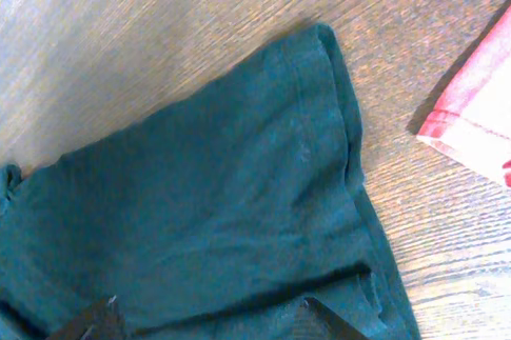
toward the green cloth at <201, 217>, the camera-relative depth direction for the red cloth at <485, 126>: farther
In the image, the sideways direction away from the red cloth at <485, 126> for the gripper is left.
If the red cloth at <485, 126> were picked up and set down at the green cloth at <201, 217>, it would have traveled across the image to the left.
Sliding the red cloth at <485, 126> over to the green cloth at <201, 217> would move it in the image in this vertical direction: down.
